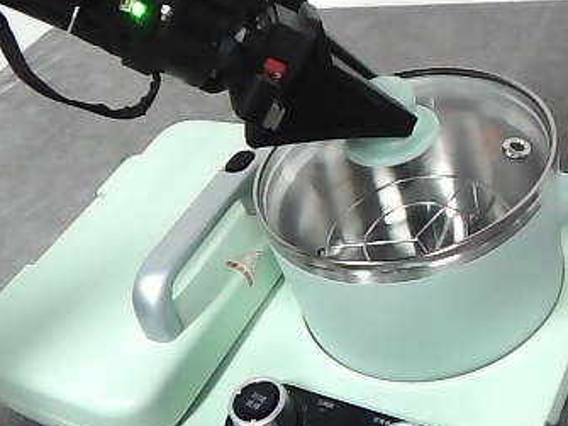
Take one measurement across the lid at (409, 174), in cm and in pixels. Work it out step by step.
Physical size ≈ 15.3 cm
Endpoints: (266, 227), (554, 122)
Size in the image = √((554 - 266)² + (227 - 122)²) = 307 px
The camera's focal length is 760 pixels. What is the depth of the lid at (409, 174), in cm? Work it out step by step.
Distance from the camera = focal length × physical size / size in the image = 760 × 15.3 / 307 = 37.9 cm
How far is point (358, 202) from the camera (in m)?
0.40
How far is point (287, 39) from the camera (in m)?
0.33
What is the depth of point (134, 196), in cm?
56.1
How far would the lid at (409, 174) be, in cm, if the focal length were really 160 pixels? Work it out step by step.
Distance from the camera = focal length × physical size / size in the image = 160 × 15.3 / 307 = 8.0 cm
